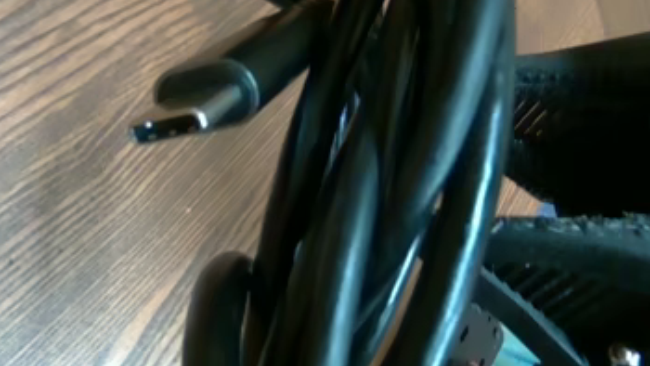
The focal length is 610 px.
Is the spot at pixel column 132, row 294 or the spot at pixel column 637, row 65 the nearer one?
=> the spot at pixel column 637, row 65
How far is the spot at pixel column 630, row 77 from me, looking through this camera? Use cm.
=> 18.4 centimeters
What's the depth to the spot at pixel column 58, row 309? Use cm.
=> 28.5 centimeters
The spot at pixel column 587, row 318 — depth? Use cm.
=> 16.0 centimeters
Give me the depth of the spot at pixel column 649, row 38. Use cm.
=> 19.1 centimeters
